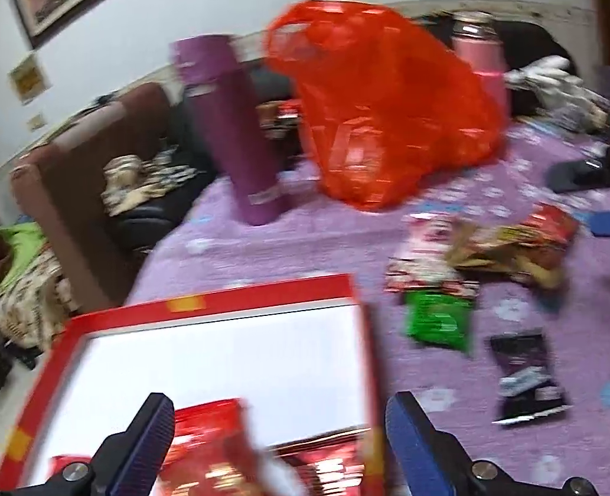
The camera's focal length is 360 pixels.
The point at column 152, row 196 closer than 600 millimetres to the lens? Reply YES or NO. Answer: NO.
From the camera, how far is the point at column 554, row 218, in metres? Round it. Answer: Depth: 0.27 metres.
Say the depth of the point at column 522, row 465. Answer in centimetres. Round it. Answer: 15 centimetres.
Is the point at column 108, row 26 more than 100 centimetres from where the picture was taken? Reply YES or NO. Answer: YES.
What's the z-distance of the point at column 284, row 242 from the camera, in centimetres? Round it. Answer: Looks like 34 centimetres.
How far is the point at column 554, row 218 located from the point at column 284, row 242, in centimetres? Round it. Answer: Around 26 centimetres, point to point.
